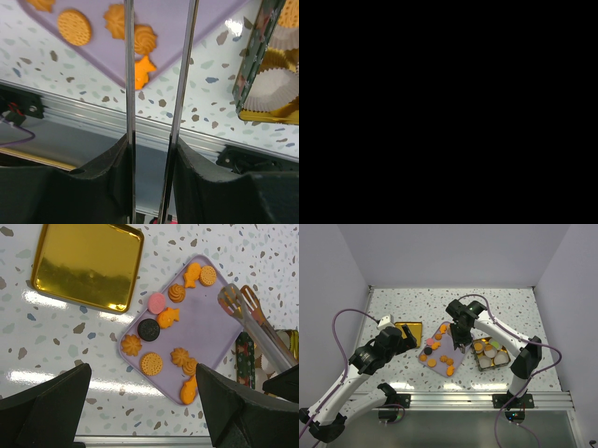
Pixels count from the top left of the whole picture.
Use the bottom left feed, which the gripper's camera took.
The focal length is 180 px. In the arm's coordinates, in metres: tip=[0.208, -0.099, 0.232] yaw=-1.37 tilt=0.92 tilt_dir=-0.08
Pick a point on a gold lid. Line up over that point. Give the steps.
Gold lid: at (86, 266)
Going straight down, the gripper lands at: (107, 353)
Offset right in the image ≈ -0.042 m
Offset up in the image ≈ 0.164 m
Image right, in the arm's axes = (cos(yaw), sin(yaw)) = (cos(-1.37), sin(-1.37)) = (0.199, -0.980)
Image up, in the arm's axes = (-sin(yaw), cos(yaw)) = (0.980, 0.199)
Move = offset right × image right + offset up × image up = -0.042 × (0.199, -0.980) + 0.164 × (0.980, 0.199) = (0.152, 0.074) m
Goal = tip + move = (0.208, -0.099) + (0.152, 0.074) = (0.360, -0.025) m
Length of the move = √(0.152² + 0.074²) = 0.169 m
Lined up before moving (within 0.02 m)? 0.169 ≥ 0.02, so no
